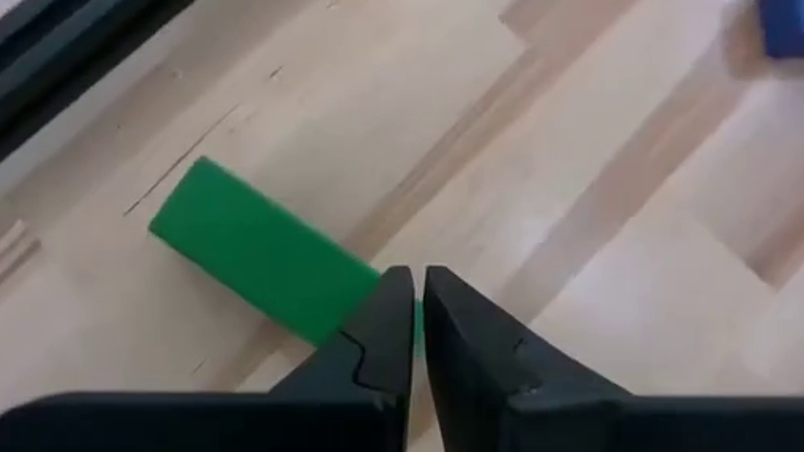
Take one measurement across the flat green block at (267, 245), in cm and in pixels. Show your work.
Physical size ≈ 2.3 cm
Edges: (236, 292), (290, 214)
Apparent size = √((290 - 236)² + (292 - 214)²) = 95 px
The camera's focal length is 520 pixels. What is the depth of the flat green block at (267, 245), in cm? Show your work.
Depth = focal length · physical size / apparent size = 520 · 2.3 / 95 = 12.6 cm
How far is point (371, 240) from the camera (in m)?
0.145
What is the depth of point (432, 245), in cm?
14.4
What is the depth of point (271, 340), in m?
0.140
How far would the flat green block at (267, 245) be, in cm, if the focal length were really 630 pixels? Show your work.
Depth = focal length · physical size / apparent size = 630 · 2.3 / 95 = 15.3 cm
